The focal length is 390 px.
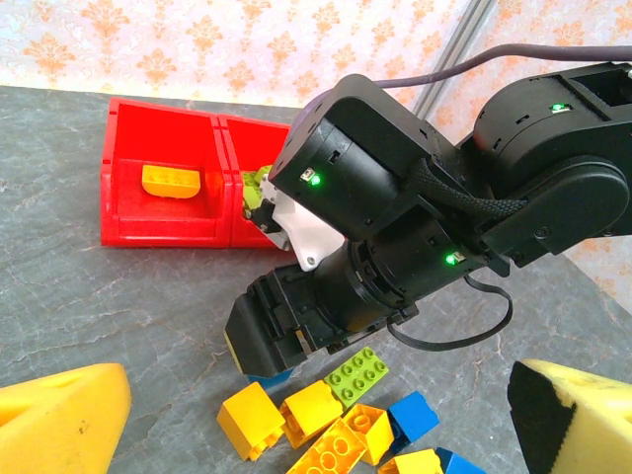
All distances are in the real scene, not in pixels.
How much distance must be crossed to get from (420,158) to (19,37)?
592 mm

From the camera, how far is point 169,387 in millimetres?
310

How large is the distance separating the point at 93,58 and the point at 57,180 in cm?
24.6

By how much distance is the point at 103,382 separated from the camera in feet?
0.284

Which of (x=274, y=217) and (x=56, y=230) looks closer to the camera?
(x=274, y=217)

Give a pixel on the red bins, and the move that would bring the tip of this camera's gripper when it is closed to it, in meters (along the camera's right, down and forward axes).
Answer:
(163, 229), offset (-0.144, -0.043, 0.282)

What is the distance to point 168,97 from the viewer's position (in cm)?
65.6

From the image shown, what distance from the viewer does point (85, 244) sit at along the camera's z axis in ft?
1.246

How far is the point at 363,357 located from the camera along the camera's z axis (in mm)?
369

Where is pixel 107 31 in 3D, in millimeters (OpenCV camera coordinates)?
(-292, -296, 550)

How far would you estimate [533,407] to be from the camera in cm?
8.2

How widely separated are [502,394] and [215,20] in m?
0.657

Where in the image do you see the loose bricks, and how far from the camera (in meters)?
(311, 410), 0.304 meters

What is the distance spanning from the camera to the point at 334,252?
10.32 inches

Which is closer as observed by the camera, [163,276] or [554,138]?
[554,138]

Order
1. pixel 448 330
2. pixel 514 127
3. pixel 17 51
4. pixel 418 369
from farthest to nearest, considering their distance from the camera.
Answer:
1. pixel 17 51
2. pixel 448 330
3. pixel 418 369
4. pixel 514 127

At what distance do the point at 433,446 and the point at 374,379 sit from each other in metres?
0.079

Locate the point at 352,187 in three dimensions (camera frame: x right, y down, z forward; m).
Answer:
(0.020, -0.024, 0.186)

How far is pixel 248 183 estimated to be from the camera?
0.489m
